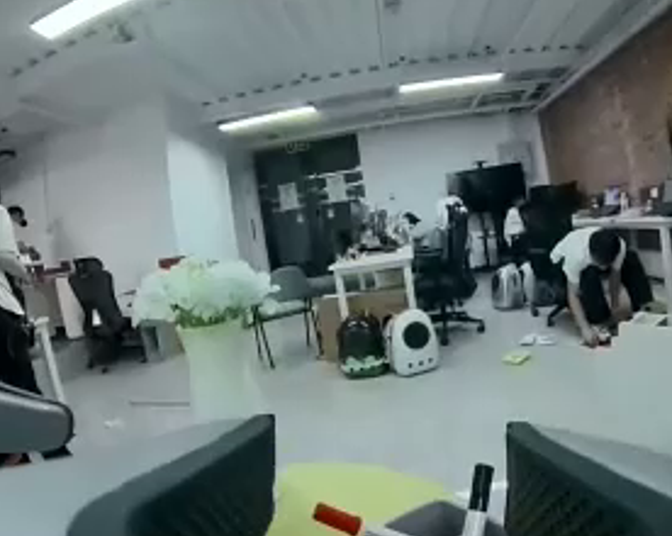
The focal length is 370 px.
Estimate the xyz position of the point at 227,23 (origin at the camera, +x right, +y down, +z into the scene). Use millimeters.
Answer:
(-961, -2030, 2701)

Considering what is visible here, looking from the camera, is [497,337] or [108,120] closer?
[497,337]

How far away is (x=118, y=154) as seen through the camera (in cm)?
378.6

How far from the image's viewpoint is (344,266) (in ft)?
8.49

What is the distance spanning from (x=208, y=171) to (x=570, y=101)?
15.728 feet

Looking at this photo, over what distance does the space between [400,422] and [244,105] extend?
13.136ft

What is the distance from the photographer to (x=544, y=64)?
11.768ft

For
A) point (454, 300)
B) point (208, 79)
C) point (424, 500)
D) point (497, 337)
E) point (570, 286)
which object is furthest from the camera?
point (208, 79)

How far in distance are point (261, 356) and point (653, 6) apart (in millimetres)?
4587

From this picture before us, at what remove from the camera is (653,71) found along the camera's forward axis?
2314 millimetres

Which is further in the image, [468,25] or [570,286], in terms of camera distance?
[468,25]

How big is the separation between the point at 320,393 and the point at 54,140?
4.44 meters

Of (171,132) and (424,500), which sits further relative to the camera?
(171,132)

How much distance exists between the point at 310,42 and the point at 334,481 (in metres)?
3.69

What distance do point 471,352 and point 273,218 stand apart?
3015 millimetres

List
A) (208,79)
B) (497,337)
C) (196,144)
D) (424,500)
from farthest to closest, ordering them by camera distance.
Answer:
1. (196,144)
2. (208,79)
3. (497,337)
4. (424,500)

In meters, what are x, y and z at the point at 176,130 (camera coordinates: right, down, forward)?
(-1.839, -1.532, 3.907)

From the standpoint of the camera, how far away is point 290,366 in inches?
113.04

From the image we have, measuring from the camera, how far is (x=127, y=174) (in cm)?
378.7

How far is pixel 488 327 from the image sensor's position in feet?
9.36

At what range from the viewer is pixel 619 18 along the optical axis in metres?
2.63

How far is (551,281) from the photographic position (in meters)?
2.83

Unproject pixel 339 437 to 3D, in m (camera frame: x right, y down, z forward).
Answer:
(0.005, 0.838, 1.744)
